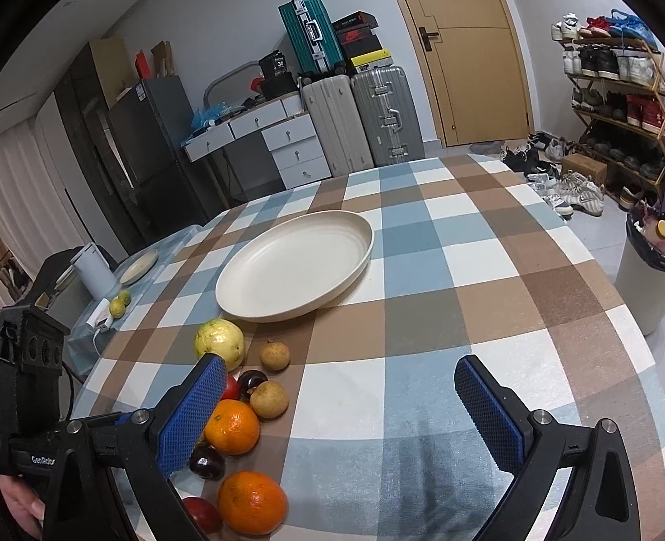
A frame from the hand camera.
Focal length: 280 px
In camera coordinates, the cream plate located at (297, 267) has a depth of 0.337 meters.
From where the picture was taken, the spot at (253, 384) is about 0.193 meters away.
The spot at (197, 94) appears at a camera distance of 1.864 meters.
Taking depth into account, the cream plate located at (297, 267) and the spot at (253, 384) are 0.171 meters apart.
